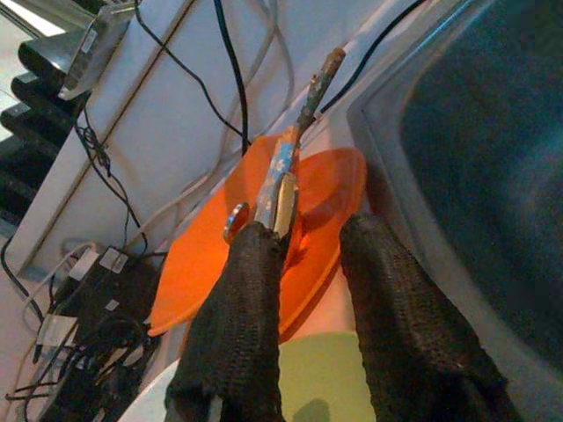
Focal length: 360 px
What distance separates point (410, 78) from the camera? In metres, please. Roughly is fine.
0.32 m
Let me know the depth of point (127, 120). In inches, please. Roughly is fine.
18 in
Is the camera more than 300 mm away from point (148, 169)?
yes
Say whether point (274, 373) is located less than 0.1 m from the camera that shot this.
yes
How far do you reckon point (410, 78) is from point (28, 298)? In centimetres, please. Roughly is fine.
65 cm
